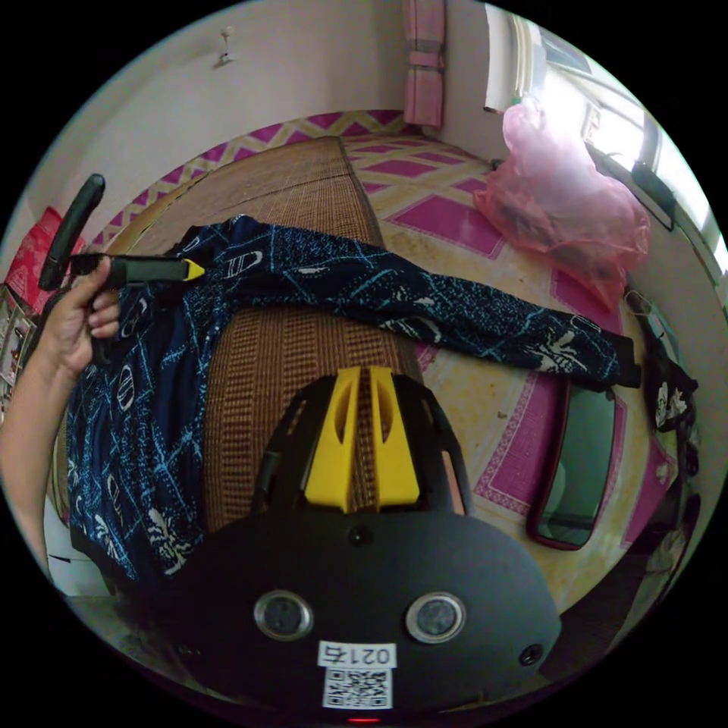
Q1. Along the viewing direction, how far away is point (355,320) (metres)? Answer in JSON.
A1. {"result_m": 0.269}

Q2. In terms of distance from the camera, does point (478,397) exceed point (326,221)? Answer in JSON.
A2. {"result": false}

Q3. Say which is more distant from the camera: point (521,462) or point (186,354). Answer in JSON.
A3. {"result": "point (186,354)"}

